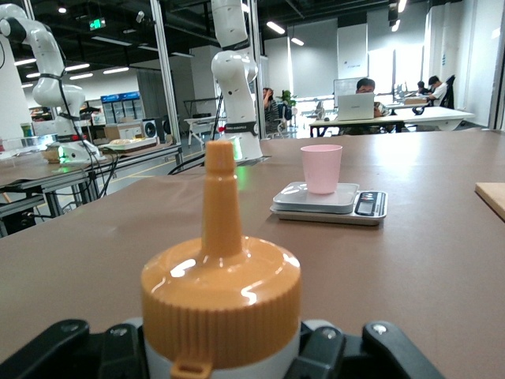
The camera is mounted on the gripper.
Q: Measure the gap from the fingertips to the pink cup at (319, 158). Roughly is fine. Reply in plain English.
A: The pink cup at (319, 158) sits 416 mm from the gripper's fingertips.
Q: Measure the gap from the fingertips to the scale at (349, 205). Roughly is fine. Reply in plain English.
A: The scale at (349, 205) sits 393 mm from the gripper's fingertips.
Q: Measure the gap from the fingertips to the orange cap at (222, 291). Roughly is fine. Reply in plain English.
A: The orange cap at (222, 291) sits 88 mm from the gripper's fingertips.
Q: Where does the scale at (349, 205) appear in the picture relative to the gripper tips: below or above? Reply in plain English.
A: The scale at (349, 205) appears above the gripper tips in the picture.
